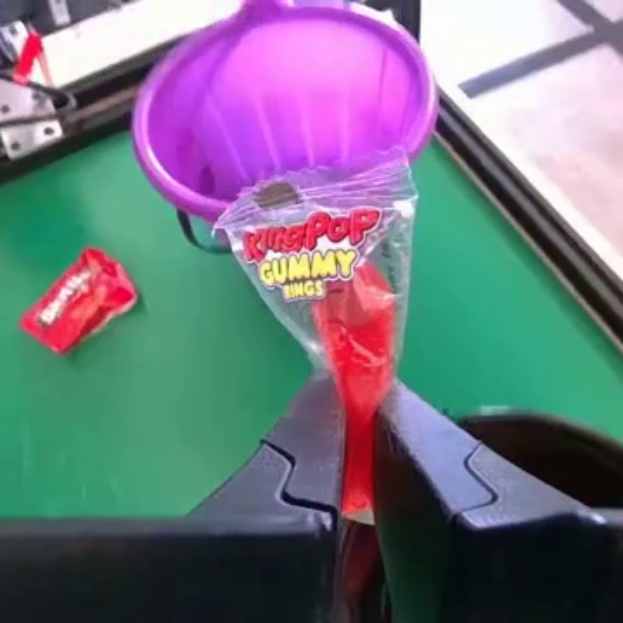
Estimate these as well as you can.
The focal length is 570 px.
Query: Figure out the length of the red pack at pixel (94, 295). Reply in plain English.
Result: I'd put the red pack at pixel (94, 295) at 7.7 cm.
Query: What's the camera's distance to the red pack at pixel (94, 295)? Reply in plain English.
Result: Around 40.7 cm.
